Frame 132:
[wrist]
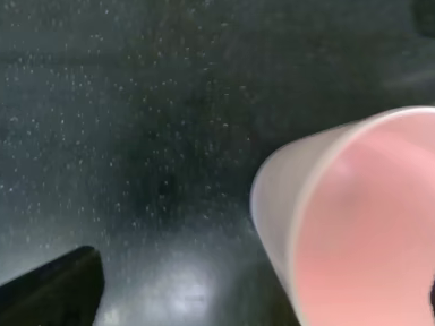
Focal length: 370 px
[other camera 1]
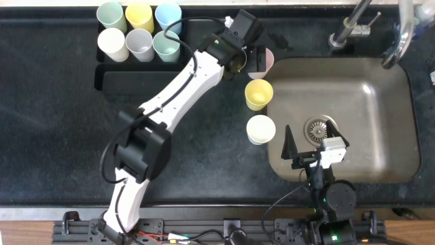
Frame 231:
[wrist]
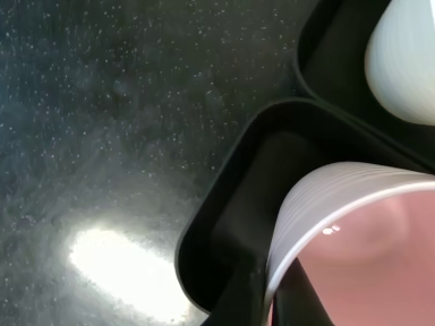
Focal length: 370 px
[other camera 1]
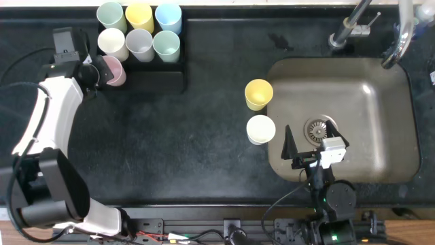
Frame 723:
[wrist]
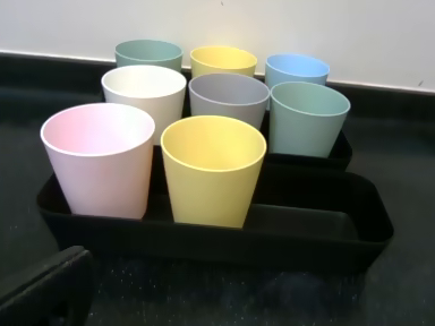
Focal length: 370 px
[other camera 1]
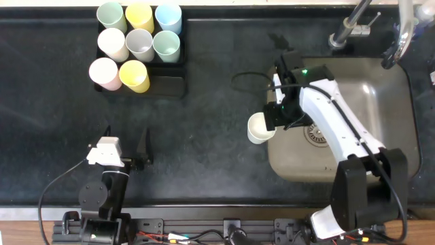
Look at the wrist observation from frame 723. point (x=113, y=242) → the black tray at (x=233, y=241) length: 3 inches.
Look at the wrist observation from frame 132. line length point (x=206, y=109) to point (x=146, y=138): 1 inch.
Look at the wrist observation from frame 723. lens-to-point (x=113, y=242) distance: 11 inches.
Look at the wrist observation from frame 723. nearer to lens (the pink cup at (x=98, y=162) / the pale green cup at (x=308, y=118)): The pink cup.
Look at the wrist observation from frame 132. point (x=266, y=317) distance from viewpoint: 7 inches.
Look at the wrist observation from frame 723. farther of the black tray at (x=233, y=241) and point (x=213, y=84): Point (x=213, y=84).
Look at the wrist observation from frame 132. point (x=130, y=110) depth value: 6 inches.
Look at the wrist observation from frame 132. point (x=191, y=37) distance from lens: 6 inches.
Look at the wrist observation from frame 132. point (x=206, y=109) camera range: 7 inches.
